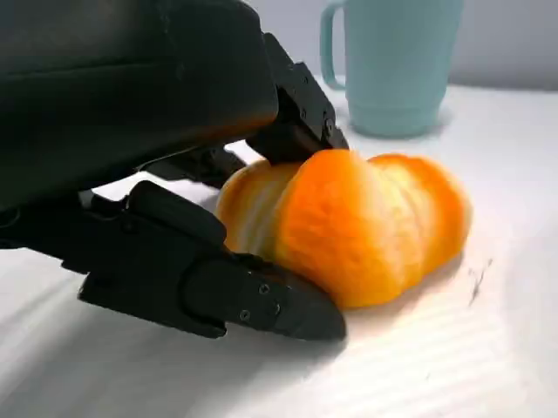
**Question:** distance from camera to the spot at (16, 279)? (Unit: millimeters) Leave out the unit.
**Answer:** 166

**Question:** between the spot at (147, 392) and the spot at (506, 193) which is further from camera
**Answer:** spot at (506, 193)

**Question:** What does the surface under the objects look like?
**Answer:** It is a pale, whitish surface with a small dark mark on it.

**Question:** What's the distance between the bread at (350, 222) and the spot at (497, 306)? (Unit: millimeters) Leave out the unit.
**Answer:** 66

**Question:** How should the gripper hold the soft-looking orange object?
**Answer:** Gently, without squeezing too hard.

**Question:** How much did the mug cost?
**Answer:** Can't tell from the photo.

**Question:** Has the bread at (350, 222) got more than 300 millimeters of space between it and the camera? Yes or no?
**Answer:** no

